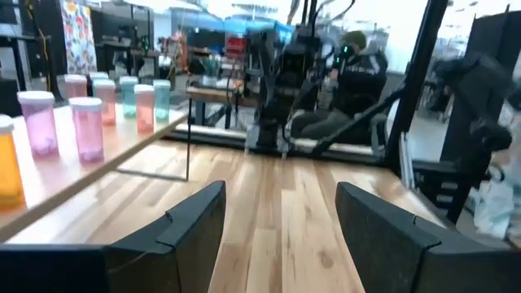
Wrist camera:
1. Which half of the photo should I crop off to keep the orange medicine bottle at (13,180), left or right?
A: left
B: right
B
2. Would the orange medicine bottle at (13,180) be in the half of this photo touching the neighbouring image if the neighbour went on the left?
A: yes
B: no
A
